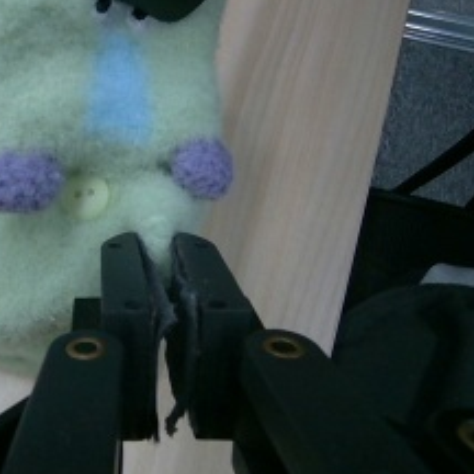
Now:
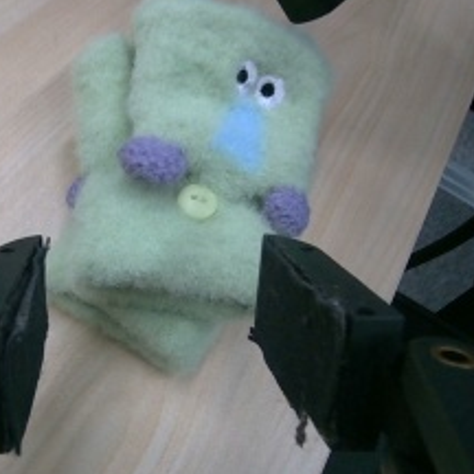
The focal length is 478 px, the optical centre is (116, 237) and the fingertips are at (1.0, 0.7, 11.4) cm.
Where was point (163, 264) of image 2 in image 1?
[74, 293]
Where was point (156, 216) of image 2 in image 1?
[46, 237]
